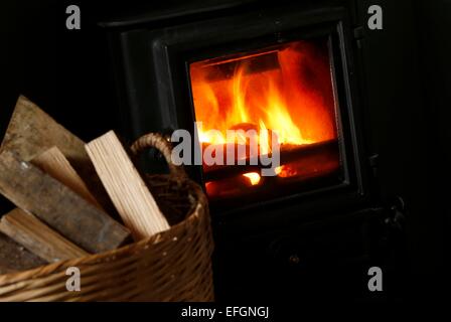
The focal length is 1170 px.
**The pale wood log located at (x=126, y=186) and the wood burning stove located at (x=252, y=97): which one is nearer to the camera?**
the pale wood log

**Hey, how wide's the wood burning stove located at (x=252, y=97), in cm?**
45.1 centimetres

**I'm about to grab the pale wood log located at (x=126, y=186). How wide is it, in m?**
0.053 metres

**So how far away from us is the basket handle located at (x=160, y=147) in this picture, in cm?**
184.3 centimetres

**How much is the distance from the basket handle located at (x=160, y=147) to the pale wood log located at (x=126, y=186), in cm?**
14.9 centimetres

